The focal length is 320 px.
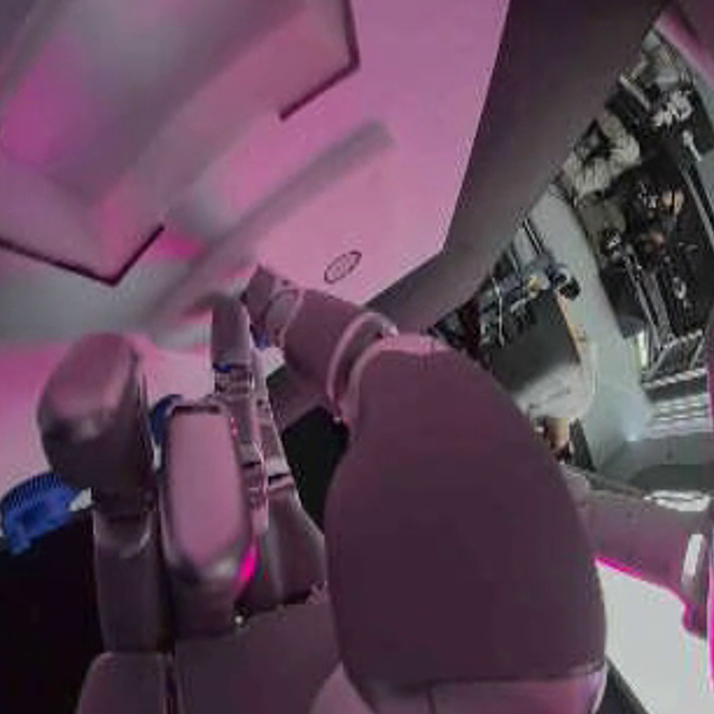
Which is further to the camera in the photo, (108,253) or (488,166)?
(488,166)

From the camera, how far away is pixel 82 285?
70 mm

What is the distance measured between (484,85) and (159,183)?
12.3 centimetres

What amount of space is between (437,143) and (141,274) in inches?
4.90

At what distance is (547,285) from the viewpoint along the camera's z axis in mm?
1425

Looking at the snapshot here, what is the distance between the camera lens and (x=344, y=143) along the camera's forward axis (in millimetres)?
98

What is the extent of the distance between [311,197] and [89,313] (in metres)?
0.08

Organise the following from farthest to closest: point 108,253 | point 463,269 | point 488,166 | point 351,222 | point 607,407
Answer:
point 607,407 > point 463,269 > point 488,166 > point 351,222 > point 108,253

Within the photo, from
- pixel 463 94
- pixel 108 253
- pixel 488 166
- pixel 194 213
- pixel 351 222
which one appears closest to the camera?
pixel 108 253

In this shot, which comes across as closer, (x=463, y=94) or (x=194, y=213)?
(x=194, y=213)

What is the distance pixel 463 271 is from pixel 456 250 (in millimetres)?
107

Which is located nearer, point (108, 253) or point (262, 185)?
point (108, 253)

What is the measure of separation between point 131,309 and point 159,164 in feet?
0.20

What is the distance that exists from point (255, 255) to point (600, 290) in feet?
11.01

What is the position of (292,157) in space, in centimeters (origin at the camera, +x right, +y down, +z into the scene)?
(-1.9, -4.9, 8.9)

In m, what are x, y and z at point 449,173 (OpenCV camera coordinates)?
(0.049, -0.079, 0.158)

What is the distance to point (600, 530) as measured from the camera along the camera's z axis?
35.7 cm

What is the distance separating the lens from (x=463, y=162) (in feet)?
0.51

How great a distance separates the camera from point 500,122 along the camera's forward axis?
140mm

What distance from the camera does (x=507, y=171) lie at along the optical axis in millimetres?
197

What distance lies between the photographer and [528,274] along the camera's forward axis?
1.33 meters

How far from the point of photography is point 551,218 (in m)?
2.57

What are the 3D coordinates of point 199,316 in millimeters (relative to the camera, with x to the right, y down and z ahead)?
(-66, -15, 124)
